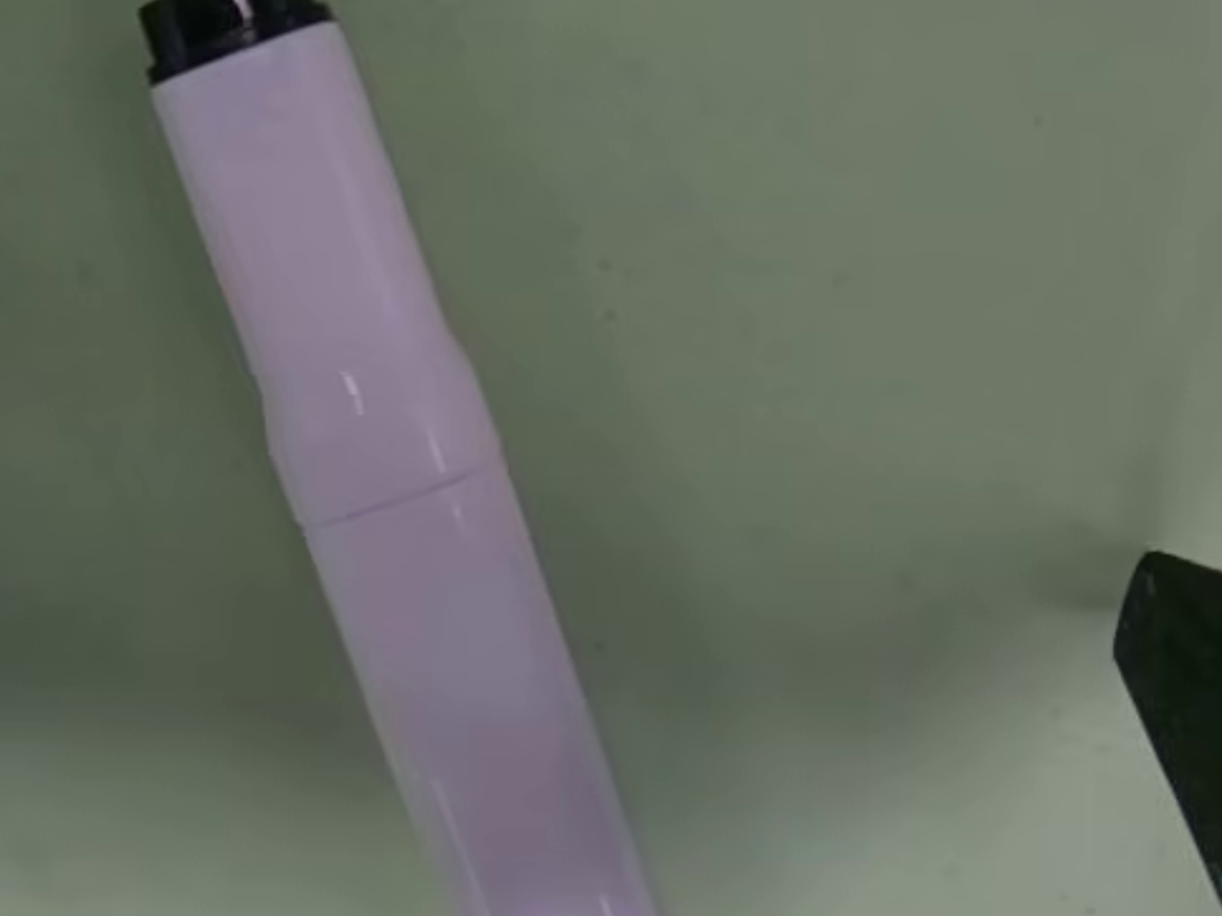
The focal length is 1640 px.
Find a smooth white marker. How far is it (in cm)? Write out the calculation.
Location: (514, 816)
Endpoints: (401, 788), (590, 716)
Size in pixels = sqrt((590 - 401)^2 + (788 - 716)^2) = 202 px
Actual size: about 1.6 cm
Distance = focal length * actual size / size in pixels = 1640 * 1.6 / 202 = 13.0 cm
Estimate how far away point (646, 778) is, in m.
0.135
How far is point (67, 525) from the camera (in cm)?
12.7
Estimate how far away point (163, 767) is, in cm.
13.4
